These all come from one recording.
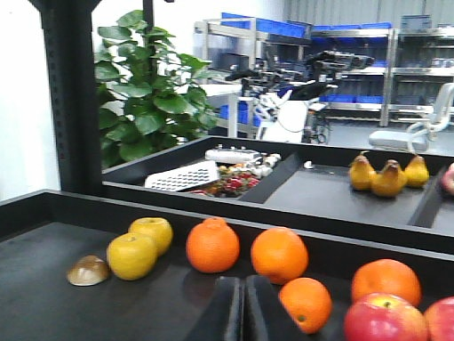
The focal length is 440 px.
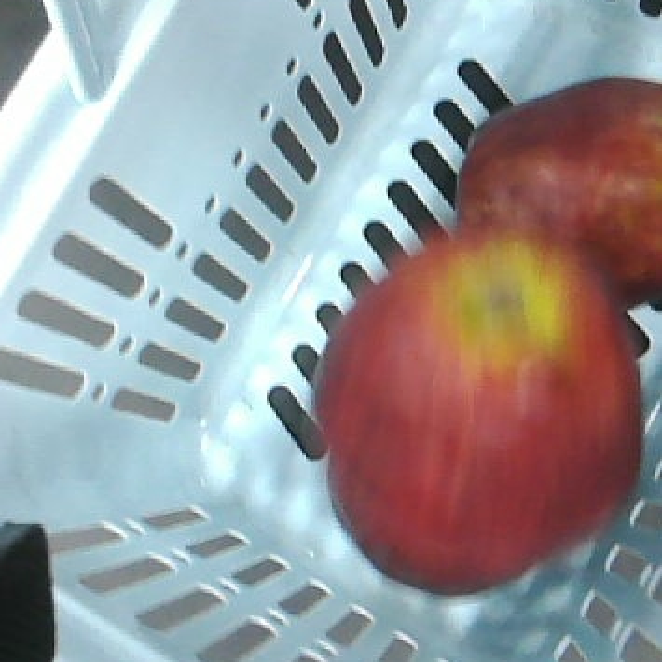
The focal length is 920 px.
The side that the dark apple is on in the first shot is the right.
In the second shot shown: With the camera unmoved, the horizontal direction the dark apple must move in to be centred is left.
